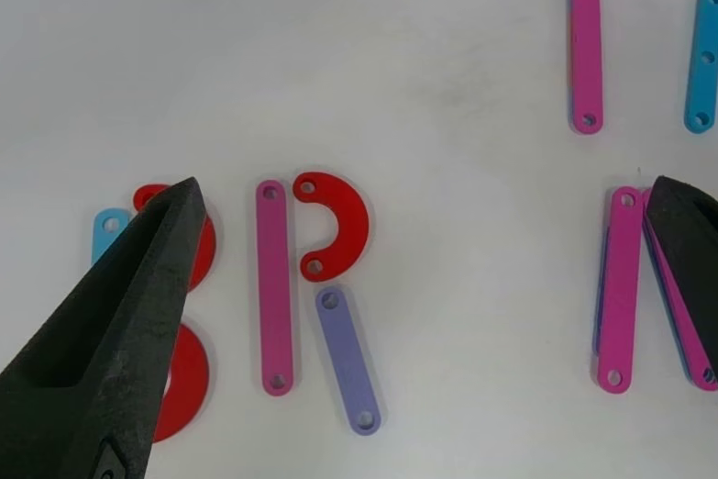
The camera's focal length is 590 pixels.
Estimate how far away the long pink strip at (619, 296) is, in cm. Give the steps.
Physical size ≈ 13.1 cm
Edge pixels: (612, 393), (628, 186)
Size in the image = √((628 − 612)² + (393 − 186)²) = 208 px
Distance = focal length × physical size ÷ size in the image = 590 × 13.1 ÷ 208 = 37.2 cm
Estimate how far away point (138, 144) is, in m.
0.377
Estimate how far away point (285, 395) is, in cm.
34.1
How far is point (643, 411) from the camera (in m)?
0.355
